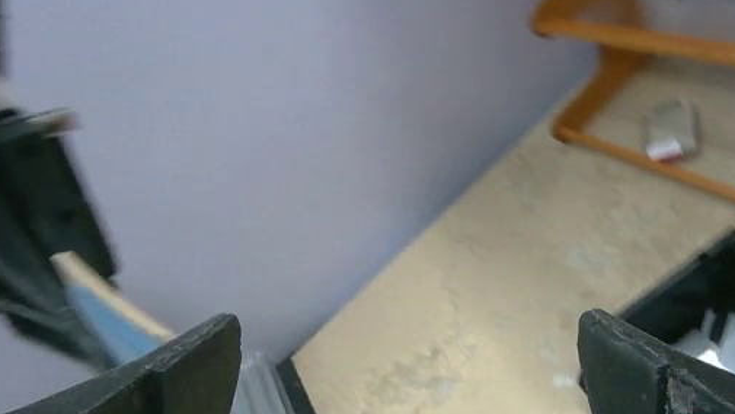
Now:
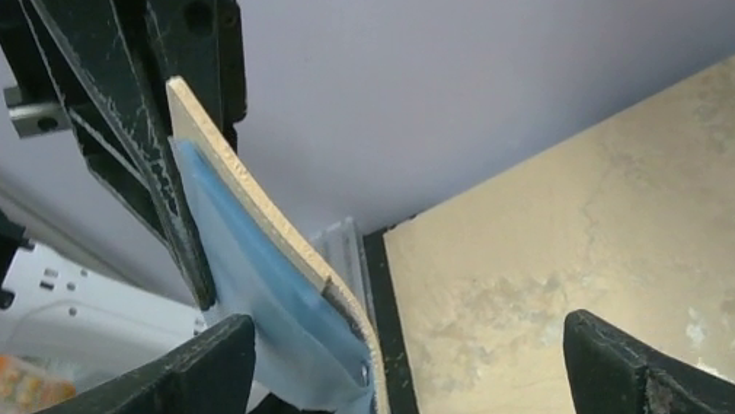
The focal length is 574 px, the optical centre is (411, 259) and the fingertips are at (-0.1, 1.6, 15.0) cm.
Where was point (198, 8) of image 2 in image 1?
[68, 211]
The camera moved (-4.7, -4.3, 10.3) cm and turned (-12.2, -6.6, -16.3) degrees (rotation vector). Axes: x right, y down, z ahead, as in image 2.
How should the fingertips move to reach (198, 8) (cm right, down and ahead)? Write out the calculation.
Match in image 1: (68, 211)
Lens distortion: small, but the shift is too small to rely on once the turn is undone
Depth ≈ 15.9 cm
Right of the camera ≈ -6.0 cm
Down from the camera ≈ -7.1 cm
From the fingertips = (right, down, depth) - fingertips = (-6.0, -7.1, 15.9) - (-0.1, 1.6, 15.0) = (-5.9, -8.7, 0.9) cm
Between the fingers? no
